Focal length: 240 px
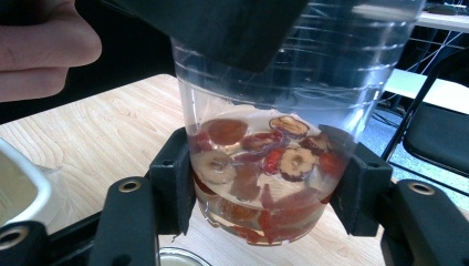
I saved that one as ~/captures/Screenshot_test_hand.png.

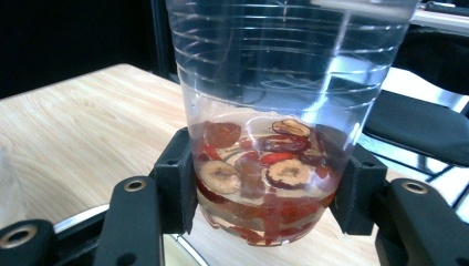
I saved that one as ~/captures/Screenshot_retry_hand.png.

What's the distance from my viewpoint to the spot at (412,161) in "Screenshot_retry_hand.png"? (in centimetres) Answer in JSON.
{"result_cm": 132.2}
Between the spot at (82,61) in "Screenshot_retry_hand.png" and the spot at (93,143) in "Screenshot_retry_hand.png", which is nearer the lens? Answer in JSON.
{"result": "spot at (93,143) in \"Screenshot_retry_hand.png\""}
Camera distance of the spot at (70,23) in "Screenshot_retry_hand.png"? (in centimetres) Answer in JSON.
{"result_cm": 113.6}
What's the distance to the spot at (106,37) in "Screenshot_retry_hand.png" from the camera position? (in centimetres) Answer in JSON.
{"result_cm": 130.9}
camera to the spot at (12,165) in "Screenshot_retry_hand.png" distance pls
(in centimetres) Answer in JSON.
{"result_cm": 36.1}
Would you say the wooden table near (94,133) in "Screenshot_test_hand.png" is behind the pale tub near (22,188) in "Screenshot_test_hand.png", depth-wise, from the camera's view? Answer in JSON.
{"result": true}
